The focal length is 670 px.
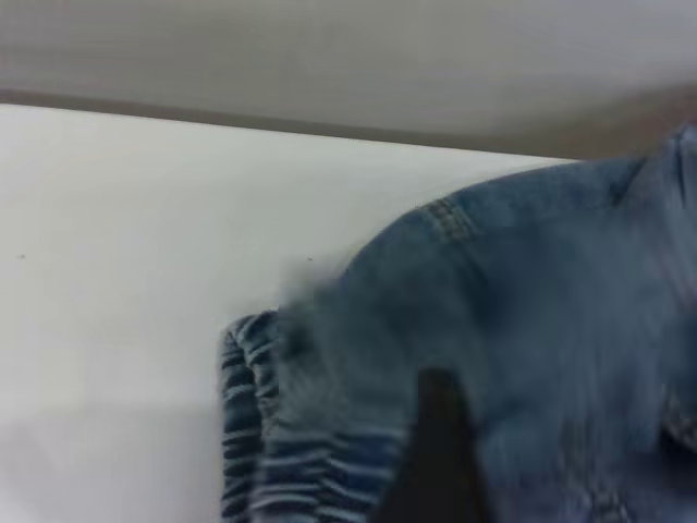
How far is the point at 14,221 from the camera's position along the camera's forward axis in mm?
219

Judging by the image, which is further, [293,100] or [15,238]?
[293,100]

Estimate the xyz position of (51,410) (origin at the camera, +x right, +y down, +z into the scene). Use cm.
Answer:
(-9.1, 4.2, 20.2)

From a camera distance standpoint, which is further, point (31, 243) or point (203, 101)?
point (203, 101)

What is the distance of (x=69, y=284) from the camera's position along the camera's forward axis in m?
0.217

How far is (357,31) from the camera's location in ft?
0.957

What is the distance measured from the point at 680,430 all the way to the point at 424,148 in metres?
0.146

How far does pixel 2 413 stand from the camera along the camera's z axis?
0.647ft

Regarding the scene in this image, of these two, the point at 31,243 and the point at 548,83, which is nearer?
the point at 31,243

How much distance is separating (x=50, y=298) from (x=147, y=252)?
3.3cm

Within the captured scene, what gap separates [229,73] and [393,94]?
7.9cm

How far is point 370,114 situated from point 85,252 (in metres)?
0.161

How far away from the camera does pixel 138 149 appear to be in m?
0.240

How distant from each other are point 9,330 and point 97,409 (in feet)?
0.119

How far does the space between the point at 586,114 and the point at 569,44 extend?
0.053m

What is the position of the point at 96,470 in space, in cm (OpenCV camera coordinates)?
(-7.7, 5.9, 19.9)

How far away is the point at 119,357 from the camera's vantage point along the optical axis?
212 mm

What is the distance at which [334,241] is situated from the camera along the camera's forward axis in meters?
0.247

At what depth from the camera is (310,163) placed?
25.7cm

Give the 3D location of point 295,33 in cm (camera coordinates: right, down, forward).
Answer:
(-2.6, -10.1, 28.7)

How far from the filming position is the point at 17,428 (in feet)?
0.646
